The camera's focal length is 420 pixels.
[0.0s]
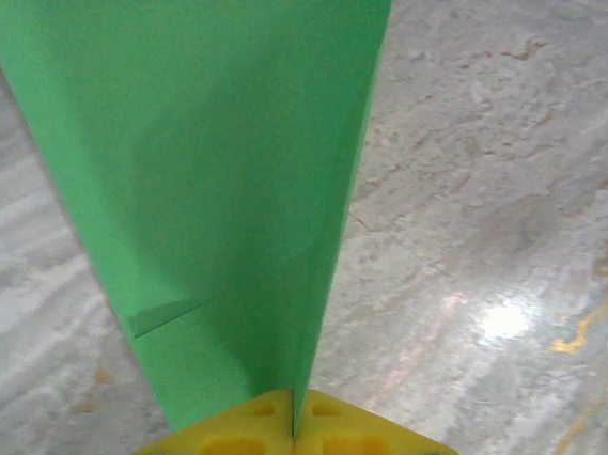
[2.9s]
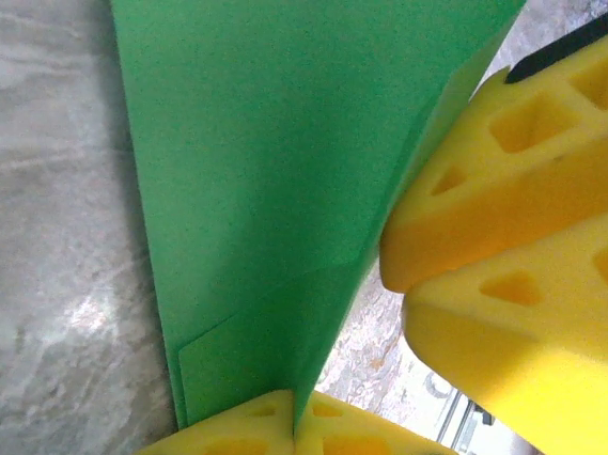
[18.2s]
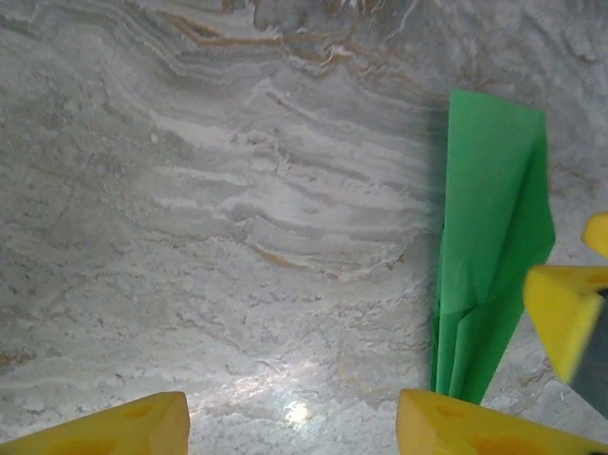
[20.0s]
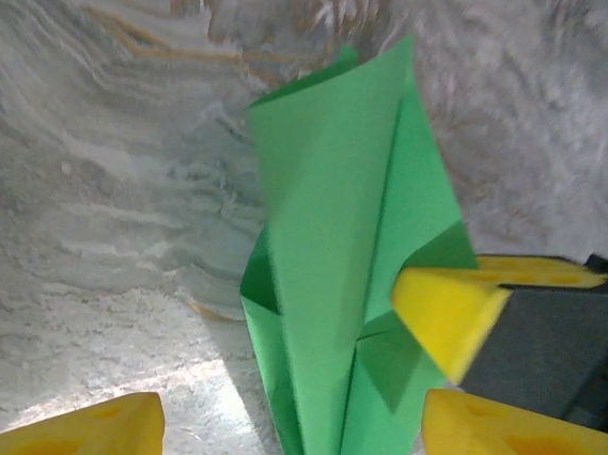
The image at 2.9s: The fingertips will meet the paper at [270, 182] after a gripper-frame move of 4 millimetres left, 50 millimetres up and 10 millimetres forward.
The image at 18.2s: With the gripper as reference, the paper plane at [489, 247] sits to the right.
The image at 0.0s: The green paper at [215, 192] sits 55 millimetres from the gripper's fingertips.
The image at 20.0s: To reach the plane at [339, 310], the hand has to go right.
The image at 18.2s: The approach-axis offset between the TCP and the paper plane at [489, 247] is 122 millimetres.
